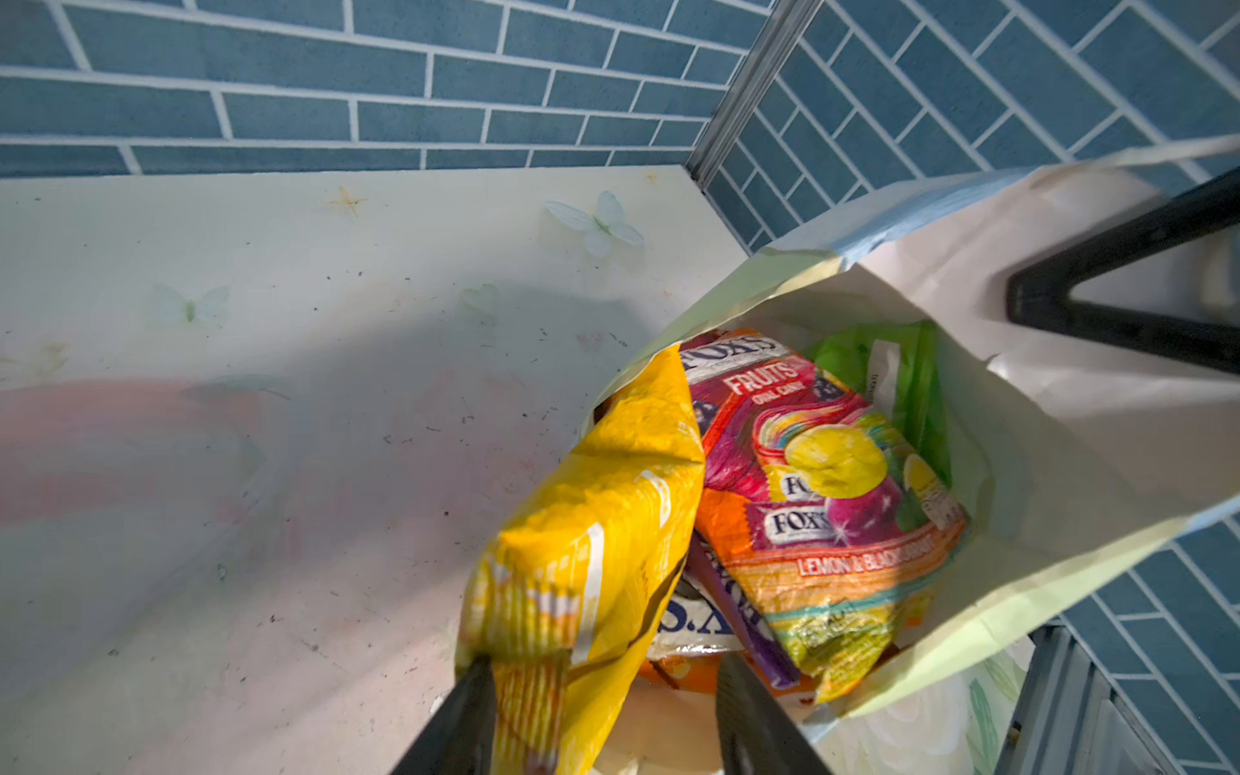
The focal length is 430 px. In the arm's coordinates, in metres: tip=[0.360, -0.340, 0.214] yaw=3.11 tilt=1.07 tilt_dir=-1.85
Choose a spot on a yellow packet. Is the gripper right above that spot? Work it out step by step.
Yellow packet: at (604, 524)
Spot straight below the gripper: (453, 697)
Error right in the picture ≈ -0.008 m (measured parallel to the ground, though from here the point appears right of the landing spot)
Error up in the picture ≈ 0.025 m
Picture right, in the arm's axes = (cos(yaw), sin(yaw)) = (cos(3.11), sin(3.11)) = (-1.000, 0.032)
Picture up, in the arm's axes = (-sin(yaw), cos(yaw)) = (-0.032, -1.000)
Move = error right × picture right + error up × picture up = -0.008 × (-1.000, 0.032) + 0.025 × (-0.032, -1.000) = (0.007, -0.025) m
New position = tip + move = (0.360, -0.340) + (0.007, -0.025) = (0.367, -0.365) m
Length of the move = √(0.007² + (-0.025)²) = 0.026 m
Lined up (within 0.02 m)? 0.026 ≥ 0.02, so no
